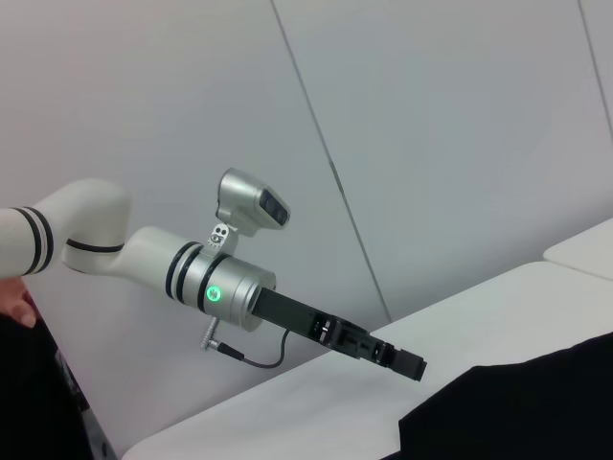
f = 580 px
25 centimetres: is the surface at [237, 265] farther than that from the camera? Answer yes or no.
Yes
